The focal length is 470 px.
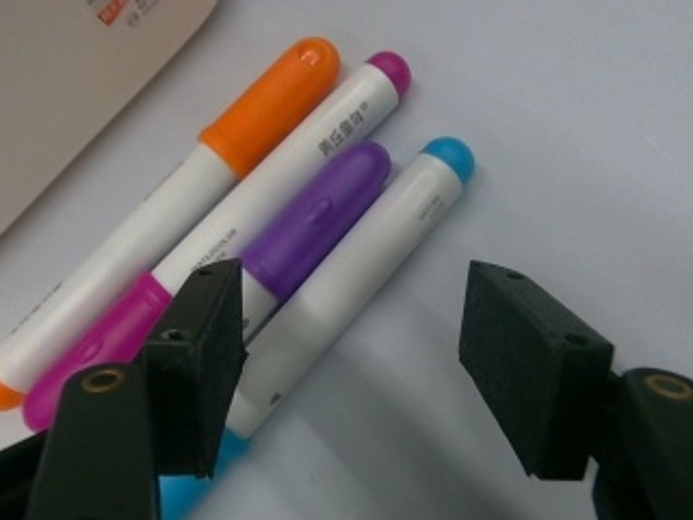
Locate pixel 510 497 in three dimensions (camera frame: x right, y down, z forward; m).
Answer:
(0.037, 0.054, 0.110)

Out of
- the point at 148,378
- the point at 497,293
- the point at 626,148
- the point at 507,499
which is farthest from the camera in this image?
the point at 626,148

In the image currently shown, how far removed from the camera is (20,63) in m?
0.106

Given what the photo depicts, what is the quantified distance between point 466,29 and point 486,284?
0.097 metres

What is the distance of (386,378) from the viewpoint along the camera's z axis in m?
0.119

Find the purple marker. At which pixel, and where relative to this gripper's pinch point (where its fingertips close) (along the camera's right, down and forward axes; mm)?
(315, 219), offset (-7, -17, 7)

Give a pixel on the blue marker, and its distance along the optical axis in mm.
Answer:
[373,254], 117 mm

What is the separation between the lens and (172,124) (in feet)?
0.483

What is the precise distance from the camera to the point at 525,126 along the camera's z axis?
0.137m

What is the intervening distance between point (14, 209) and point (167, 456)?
0.350ft

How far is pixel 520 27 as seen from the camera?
14.8 centimetres

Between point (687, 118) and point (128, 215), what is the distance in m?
0.154

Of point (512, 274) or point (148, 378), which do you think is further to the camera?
point (512, 274)

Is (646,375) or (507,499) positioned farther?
(507,499)

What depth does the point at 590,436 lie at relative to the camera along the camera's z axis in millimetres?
71

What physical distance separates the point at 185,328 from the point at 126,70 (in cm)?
10.2

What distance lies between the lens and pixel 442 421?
0.380ft

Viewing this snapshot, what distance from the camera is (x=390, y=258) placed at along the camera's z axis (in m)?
0.118

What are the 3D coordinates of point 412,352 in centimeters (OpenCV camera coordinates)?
(1.6, 2.3, 12.1)
